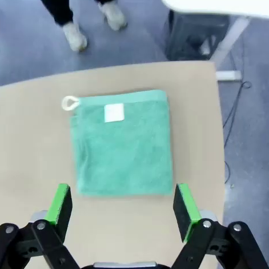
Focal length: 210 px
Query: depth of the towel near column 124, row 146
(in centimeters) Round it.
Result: About 35 cm from the camera.
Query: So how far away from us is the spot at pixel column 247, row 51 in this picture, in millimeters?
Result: Somewhere near 1234 mm.
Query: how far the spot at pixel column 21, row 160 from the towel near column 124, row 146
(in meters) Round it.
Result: Just about 0.23 m.
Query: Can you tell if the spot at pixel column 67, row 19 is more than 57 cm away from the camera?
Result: Yep
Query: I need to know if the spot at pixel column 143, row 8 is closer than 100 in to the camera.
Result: Yep
